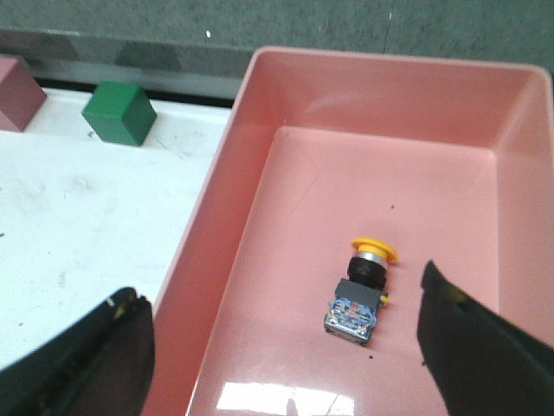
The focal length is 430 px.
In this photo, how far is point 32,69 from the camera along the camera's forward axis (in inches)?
19.92

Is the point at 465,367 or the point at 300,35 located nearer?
the point at 465,367

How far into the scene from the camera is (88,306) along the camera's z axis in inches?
14.98

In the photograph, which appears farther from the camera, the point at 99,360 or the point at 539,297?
the point at 539,297

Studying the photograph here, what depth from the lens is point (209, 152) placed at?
1.491 feet

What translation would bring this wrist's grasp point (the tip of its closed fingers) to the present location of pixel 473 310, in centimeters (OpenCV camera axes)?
(4.0, -0.8, -2.4)

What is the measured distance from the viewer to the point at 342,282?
0.329m

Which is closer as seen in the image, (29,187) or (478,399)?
(478,399)

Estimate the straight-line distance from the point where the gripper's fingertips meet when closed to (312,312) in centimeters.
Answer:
24.4

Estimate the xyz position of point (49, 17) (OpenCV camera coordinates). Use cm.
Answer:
(-23.9, -19.1, 45.8)

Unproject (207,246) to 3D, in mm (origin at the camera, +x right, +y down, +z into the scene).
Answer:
(-51, 37, 326)

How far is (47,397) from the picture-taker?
70mm

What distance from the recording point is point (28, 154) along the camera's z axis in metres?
0.483

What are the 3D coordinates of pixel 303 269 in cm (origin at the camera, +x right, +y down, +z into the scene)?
(2.5, 6.3, 37.2)

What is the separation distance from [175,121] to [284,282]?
0.756 feet

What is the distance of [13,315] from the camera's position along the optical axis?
0.384m

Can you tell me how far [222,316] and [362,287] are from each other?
4.69 inches

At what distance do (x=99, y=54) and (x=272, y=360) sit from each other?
0.350 meters

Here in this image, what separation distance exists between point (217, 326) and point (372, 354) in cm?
12.5

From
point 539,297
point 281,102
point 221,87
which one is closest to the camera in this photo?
point 539,297

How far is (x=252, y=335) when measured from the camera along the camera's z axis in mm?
345

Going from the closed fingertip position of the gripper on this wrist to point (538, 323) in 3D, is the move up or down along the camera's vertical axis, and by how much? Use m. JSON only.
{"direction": "down", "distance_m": 0.044}

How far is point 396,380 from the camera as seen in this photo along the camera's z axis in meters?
0.317

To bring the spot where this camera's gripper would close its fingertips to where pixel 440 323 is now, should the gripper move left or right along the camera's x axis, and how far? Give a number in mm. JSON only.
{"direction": "right", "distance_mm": 36}

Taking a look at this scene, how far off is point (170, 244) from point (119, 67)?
204mm

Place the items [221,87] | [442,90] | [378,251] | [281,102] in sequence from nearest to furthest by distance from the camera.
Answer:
[378,251] → [442,90] → [281,102] → [221,87]

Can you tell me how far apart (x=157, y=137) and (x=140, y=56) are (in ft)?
0.279
